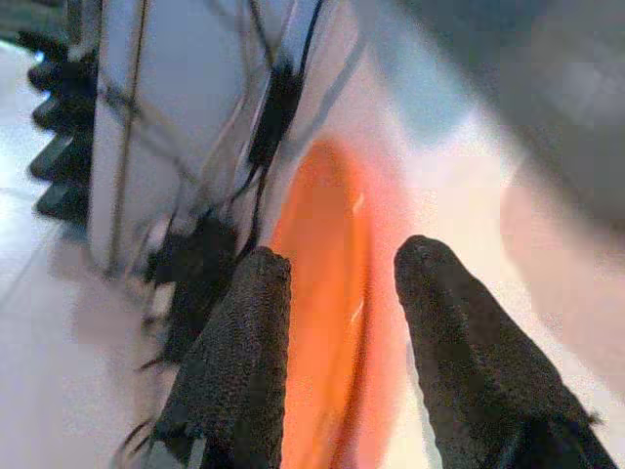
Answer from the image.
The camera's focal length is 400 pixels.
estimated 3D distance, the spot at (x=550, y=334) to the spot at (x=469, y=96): 0.090 metres
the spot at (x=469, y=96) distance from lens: 0.141 metres
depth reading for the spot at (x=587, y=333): 0.081 metres
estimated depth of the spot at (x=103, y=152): 0.549 metres
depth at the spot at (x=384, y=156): 0.197 metres
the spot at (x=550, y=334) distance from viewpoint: 0.089 metres
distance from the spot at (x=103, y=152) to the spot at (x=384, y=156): 0.491 metres
